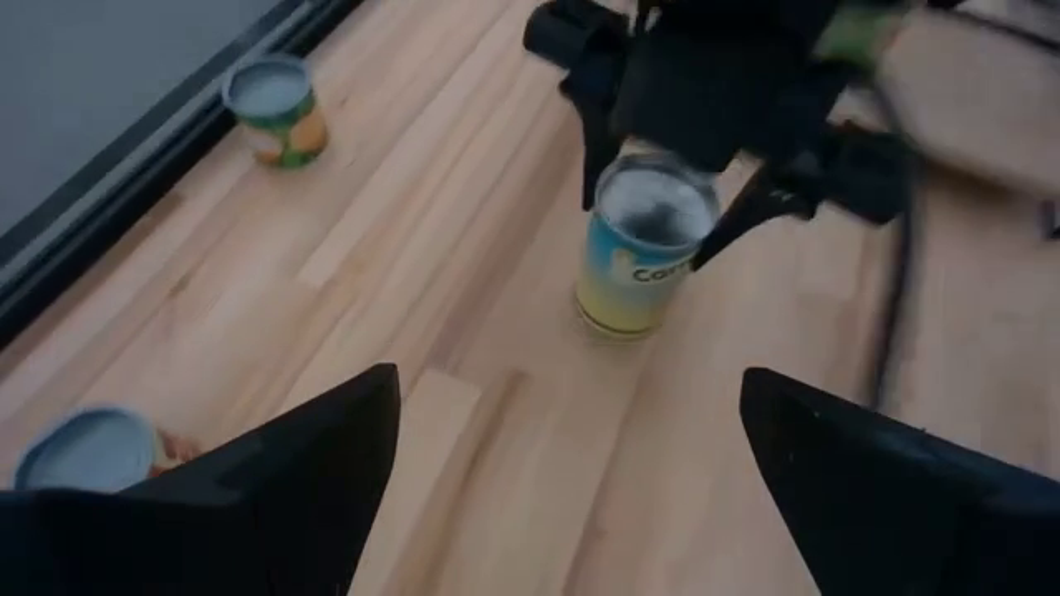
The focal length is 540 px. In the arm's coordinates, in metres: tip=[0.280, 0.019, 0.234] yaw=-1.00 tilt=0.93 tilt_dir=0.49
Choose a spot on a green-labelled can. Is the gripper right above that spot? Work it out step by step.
Green-labelled can: pixel (267, 90)
Where the gripper would land: (510, 562)
Error right in the picture: about -0.198 m
Error up in the picture: about 0.316 m
Picture right, in the arm's axes = (cos(yaw), sin(yaw)) = (cos(-1.00), sin(-1.00)) = (0.540, -0.841)
Picture up, in the arm's axes = (-sin(yaw), cos(yaw)) = (0.841, 0.540)
Move = error right * picture right + error up * picture up = -0.198 * (0.540, -0.841) + 0.316 * (0.841, 0.540) = (0.159, 0.337) m
Target = tip + move = (0.280, 0.019) + (0.159, 0.337) = (0.439, 0.356) m
Length of the move = sqrt(0.159^2 + 0.337^2) = 0.373 m
Lined up (within 0.02 m)? 0.373 >= 0.02, so no
